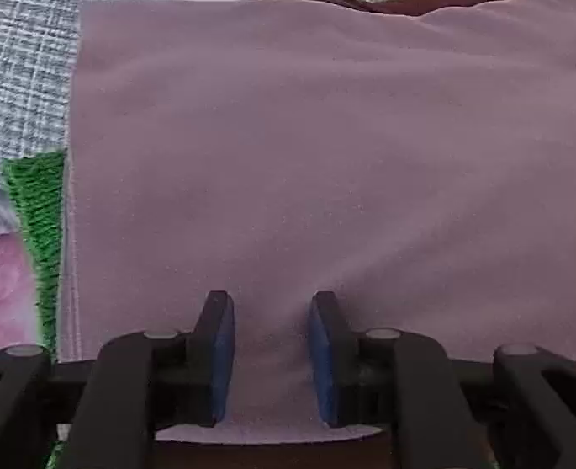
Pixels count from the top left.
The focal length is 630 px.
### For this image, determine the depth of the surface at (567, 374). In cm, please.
8.8

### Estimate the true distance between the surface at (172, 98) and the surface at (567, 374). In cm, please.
14.1

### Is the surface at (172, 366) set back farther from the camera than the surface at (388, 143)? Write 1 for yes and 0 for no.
0

